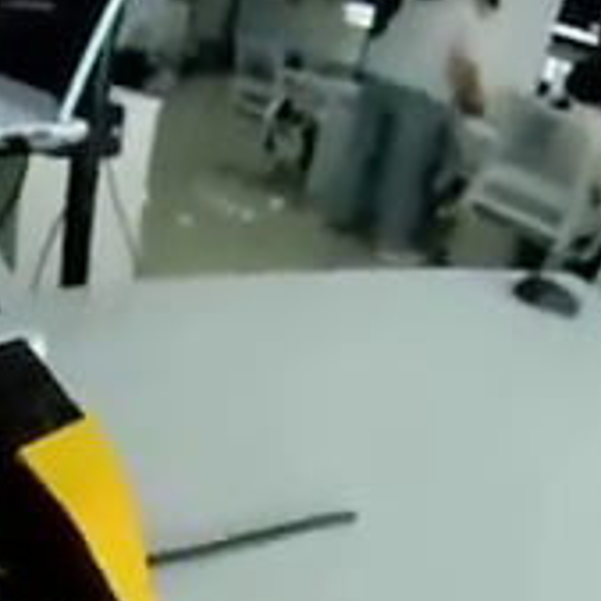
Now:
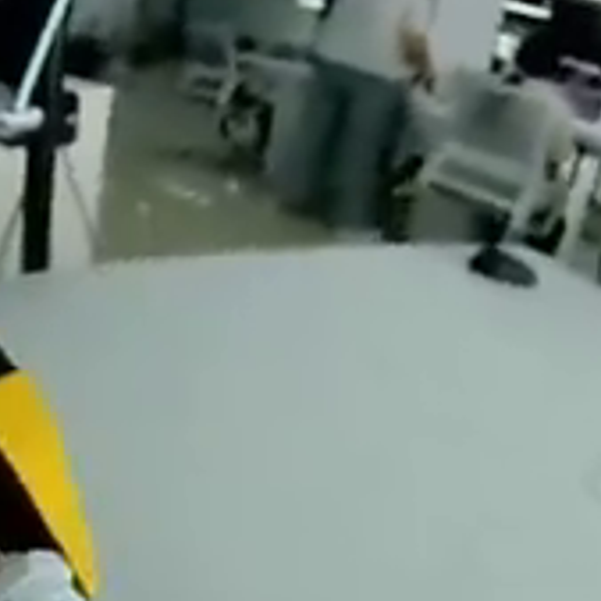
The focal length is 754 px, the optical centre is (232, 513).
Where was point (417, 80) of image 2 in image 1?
[465, 101]
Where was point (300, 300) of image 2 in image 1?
[344, 324]
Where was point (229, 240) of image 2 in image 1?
[271, 257]
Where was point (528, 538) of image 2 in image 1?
[569, 581]
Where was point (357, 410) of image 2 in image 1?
[399, 441]
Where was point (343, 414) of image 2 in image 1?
[385, 445]
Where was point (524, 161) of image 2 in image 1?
[569, 186]
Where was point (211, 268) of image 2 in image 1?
[254, 288]
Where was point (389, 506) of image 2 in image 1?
[429, 544]
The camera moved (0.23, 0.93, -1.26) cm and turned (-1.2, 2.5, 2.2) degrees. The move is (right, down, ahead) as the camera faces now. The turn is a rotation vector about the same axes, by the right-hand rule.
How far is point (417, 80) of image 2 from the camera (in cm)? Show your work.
Match in image 1: (465, 101)
Lens distortion: too large to triangulate
Estimated depth ≈ 282.4 cm
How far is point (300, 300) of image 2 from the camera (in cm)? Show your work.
Match in image 1: (344, 324)
Lens distortion: too large to triangulate
Estimated depth ≈ 70.5 cm
